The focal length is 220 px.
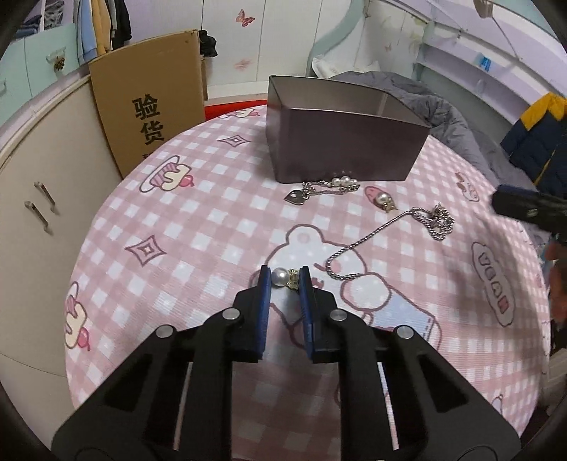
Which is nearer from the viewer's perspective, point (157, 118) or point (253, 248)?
point (253, 248)

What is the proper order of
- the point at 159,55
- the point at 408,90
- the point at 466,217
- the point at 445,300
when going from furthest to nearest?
the point at 408,90 → the point at 159,55 → the point at 466,217 → the point at 445,300

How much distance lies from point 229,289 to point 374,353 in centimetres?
8.9

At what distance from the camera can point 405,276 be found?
0.137 m

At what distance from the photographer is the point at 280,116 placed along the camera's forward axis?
0.475ft

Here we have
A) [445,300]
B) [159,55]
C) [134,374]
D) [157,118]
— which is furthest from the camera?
[157,118]

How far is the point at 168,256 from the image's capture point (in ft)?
0.423

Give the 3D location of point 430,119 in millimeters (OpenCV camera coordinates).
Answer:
(774, -534, 892)

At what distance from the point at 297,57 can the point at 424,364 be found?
1.727 meters

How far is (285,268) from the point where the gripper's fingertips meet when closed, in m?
0.005

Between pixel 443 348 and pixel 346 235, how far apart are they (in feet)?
0.375

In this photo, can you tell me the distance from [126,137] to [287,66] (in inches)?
47.18

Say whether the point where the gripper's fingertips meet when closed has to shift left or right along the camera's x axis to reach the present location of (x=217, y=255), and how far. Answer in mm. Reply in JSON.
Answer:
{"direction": "left", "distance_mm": 43}

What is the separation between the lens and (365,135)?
15.7 cm

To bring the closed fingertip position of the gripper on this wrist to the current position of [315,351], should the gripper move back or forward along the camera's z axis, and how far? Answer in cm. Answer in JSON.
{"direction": "back", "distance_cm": 6.6}

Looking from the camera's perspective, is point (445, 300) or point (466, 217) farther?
point (466, 217)

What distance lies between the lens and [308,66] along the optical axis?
1.335 metres

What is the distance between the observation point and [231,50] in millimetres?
1101

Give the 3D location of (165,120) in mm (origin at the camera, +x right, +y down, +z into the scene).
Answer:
(-478, -397, 718)

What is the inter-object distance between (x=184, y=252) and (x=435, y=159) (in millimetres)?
326

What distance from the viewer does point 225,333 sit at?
0.068 metres

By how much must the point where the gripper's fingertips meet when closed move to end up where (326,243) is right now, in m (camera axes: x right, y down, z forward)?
(0.029, -0.018, 0.019)

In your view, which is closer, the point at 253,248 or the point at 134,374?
the point at 134,374

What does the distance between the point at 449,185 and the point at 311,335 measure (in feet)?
0.853

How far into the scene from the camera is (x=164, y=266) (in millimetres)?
124

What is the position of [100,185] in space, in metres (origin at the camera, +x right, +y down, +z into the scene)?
(-0.732, -0.132, 0.633)

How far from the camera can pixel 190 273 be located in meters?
0.124
